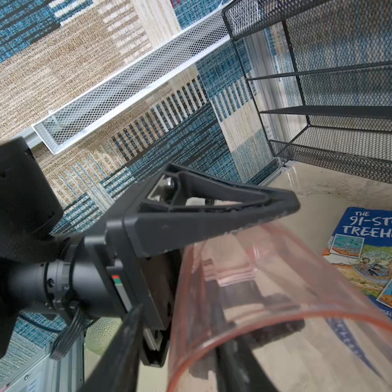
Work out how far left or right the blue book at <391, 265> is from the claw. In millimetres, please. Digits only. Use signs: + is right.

291

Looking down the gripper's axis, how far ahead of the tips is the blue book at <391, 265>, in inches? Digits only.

6.3

